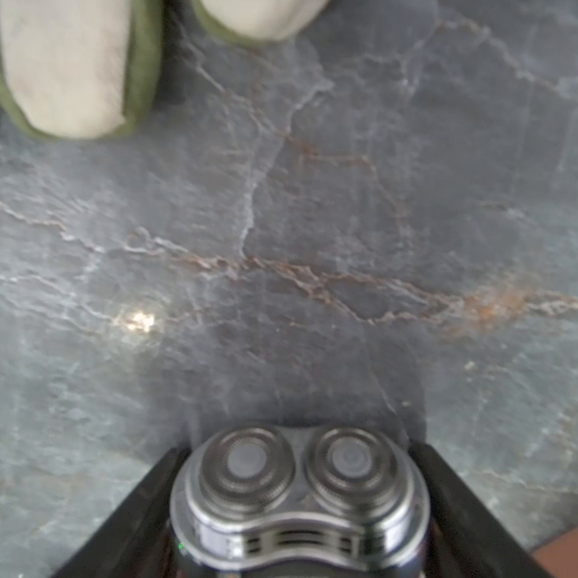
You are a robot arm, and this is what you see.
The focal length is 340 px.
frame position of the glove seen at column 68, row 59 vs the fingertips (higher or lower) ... higher
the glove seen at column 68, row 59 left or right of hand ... left
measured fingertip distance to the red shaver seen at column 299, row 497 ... 2.7 centimeters
